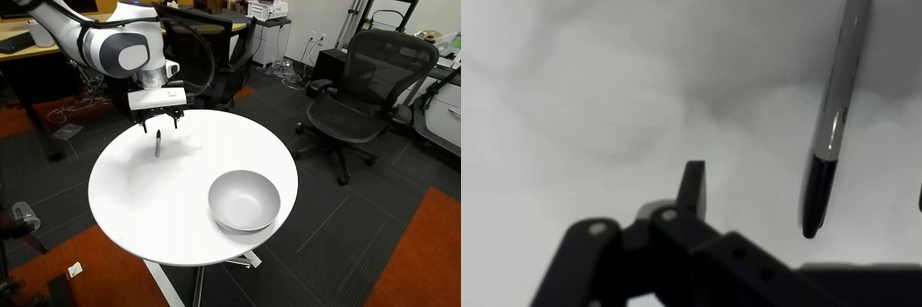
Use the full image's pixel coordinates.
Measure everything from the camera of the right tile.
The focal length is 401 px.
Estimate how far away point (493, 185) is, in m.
0.230
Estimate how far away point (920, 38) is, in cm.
19.4
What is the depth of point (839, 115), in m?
0.207
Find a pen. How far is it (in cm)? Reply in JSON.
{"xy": [843, 81], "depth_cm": 20.0}
